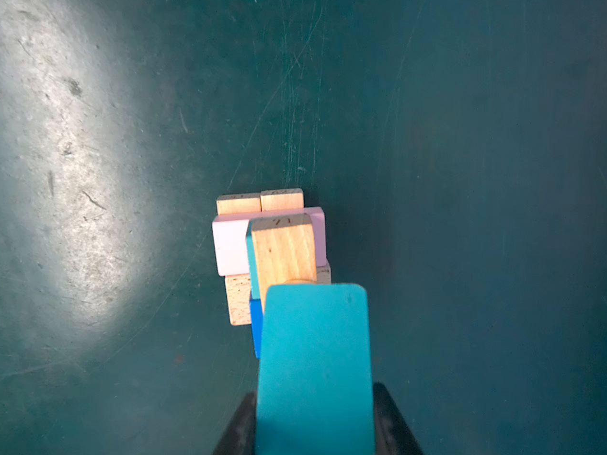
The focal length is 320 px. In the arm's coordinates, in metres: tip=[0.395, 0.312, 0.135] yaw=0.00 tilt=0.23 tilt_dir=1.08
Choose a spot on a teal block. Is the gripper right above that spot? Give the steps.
Teal block: at (316, 362)
Spot straight below the gripper: (300, 407)
Gap right in the picture: about 0.003 m
Gap up in the picture: about 0.019 m
Picture right, in the arm's axes = (cos(yaw), sin(yaw)) = (cos(0.00), sin(0.00)) = (1.000, 0.000)
Picture up, in the arm's axes = (-sin(yaw), cos(yaw)) = (0.000, 1.000)
Move = gap right * picture right + gap up * picture up = 0.003 * (1.000, 0.000) + 0.019 * (0.000, 1.000) = (0.003, 0.019) m
Goal = tip + move = (0.395, 0.312) + (0.003, 0.019) = (0.398, 0.331) m
Length of the move = sqrt(0.003^2 + 0.019^2) = 0.019 m
Lined up (within 0.02 m)? 0.019 < 0.02, so yes
